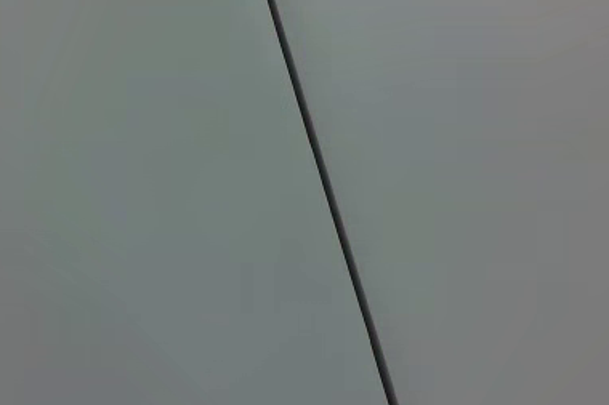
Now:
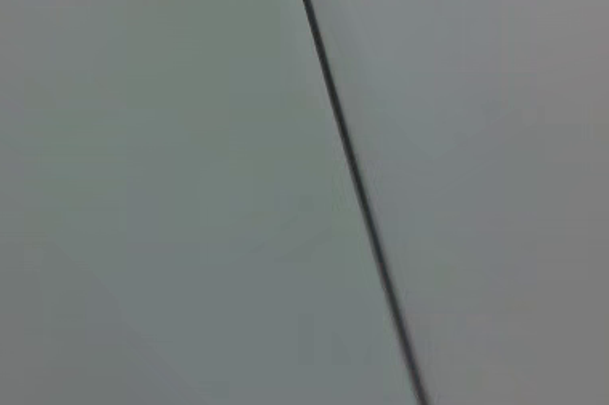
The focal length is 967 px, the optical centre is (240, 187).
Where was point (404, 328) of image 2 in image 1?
[350, 256]
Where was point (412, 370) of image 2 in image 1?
[358, 293]
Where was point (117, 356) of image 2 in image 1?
[90, 286]
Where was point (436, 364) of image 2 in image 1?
[379, 287]
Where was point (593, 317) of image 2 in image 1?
[517, 241]
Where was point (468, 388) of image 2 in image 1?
[408, 307]
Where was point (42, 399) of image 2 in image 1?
[21, 326]
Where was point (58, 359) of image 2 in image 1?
[34, 290]
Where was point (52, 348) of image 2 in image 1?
[28, 280]
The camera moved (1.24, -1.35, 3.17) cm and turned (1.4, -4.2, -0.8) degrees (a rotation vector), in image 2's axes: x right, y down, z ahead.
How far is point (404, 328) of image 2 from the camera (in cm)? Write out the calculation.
In image 1: (350, 256)
Lens distortion: small
With the camera's turn undone = (350, 256) rotated by (-1.4, 4.2, 0.8) degrees = (422, 283)
Parallax in y = 283 - 328 = -45 px
Pixels from centre = 283 - 187 = 96 px
Depth = (focal length · move down - pixels from centre · move ahead) / parallax = (967 · (-1.35) - 96 · 3.17) / (-45) = (-1305.45 - 304.32) / (-45) = -1609.77 / (-45) = 35.8 cm
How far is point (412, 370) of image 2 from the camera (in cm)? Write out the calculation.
In image 1: (358, 293)
Lens distortion: small
With the camera's turn undone = (358, 293) rotated by (-1.4, 4.2, 0.8) degrees = (430, 321)
Parallax in y = 321 - 370 = -49 px
Pixels from centre = 321 - 187 = 134 px
Depth = (focal length · move down - pixels from centre · move ahead) / parallax = (967 · (-1.35) - 134 · 3.17) / (-49) = (-1305.45 - 424.78) / (-49) = -1730.23 / (-49) = 35.3 cm
